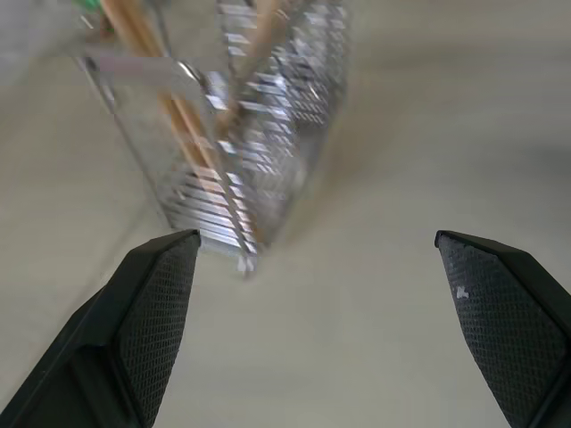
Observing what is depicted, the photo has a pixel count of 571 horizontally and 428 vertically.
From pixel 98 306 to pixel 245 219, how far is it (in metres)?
0.180

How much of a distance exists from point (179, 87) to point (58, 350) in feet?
0.363

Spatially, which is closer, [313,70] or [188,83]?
[188,83]

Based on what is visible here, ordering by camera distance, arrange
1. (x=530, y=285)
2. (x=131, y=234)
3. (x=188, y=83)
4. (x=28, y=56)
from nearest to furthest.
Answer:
1. (x=530, y=285)
2. (x=188, y=83)
3. (x=131, y=234)
4. (x=28, y=56)

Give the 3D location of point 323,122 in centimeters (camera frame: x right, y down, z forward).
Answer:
(3.6, -8.8, 33.4)

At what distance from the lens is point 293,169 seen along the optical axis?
300mm

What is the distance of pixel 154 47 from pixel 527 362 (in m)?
0.196

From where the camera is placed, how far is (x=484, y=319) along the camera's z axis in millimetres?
80

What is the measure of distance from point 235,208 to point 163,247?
13.8cm

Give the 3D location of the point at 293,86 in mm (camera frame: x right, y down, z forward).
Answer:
(8, -120, 327)

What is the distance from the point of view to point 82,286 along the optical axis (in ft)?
0.809

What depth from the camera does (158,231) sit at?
26.8 cm

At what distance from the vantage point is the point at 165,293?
76 millimetres

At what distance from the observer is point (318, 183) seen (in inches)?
11.42

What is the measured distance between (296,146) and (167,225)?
0.130 m

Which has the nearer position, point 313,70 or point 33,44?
point 313,70

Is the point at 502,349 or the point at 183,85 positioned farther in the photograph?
the point at 183,85

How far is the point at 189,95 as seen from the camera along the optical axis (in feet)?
0.468

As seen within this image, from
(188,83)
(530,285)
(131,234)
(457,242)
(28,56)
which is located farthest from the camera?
(28,56)

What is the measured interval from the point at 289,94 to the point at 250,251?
156 mm

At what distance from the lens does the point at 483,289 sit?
3.16 inches

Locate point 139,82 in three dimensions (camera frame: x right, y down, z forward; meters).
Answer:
(-0.061, -0.055, 0.146)

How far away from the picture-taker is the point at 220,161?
0.185 m
